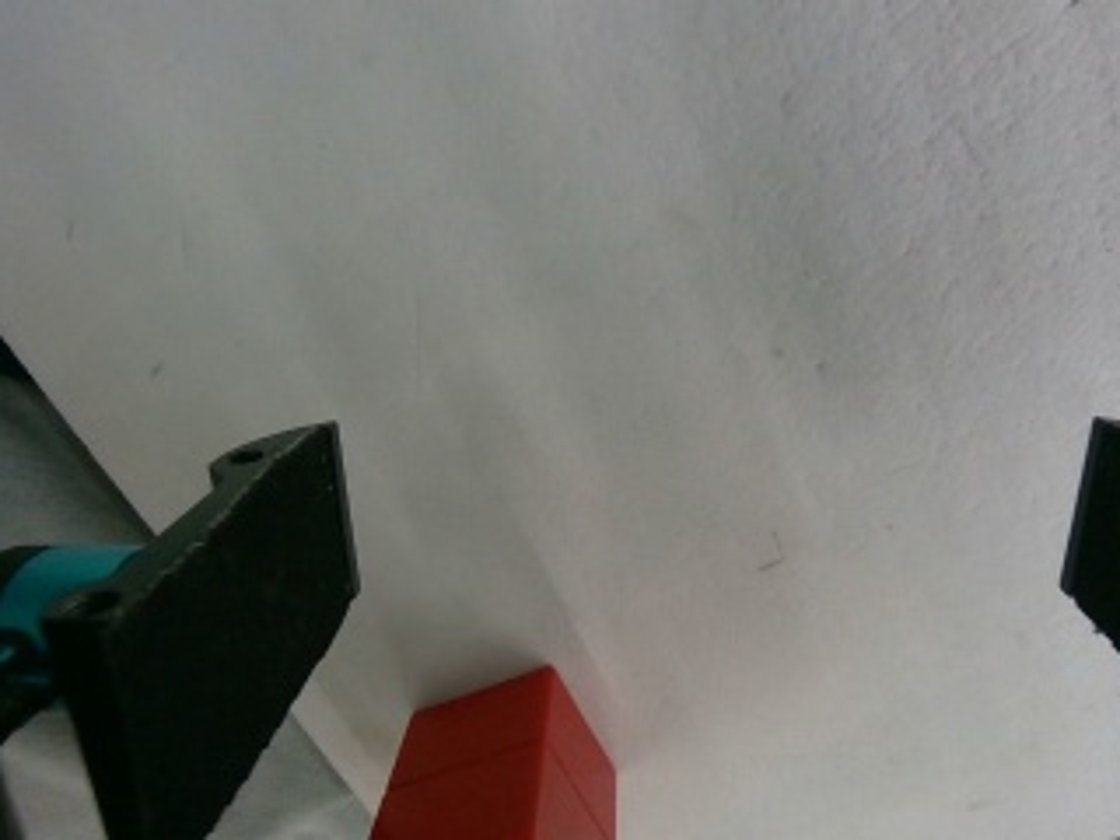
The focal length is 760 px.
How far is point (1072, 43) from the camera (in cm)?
11.0
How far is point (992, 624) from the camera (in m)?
0.15
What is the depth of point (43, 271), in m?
0.11
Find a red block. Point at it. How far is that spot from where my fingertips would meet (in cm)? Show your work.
Where the fingertips would meet: at (685, 463), depth ≈ 11.2 cm
Red block: at (498, 764), depth ≈ 12.7 cm
Ahead = object depth − fingertip depth = 12.7 − 11.2 = 1.5 cm
Right of the fingertips ≈ -3.0 cm
Down from the fingertips ≈ 5.1 cm
Distance = √(ahead² + right² + down²) = √(1.5² + (-3.0)² + 5.1²) = 6.1 cm
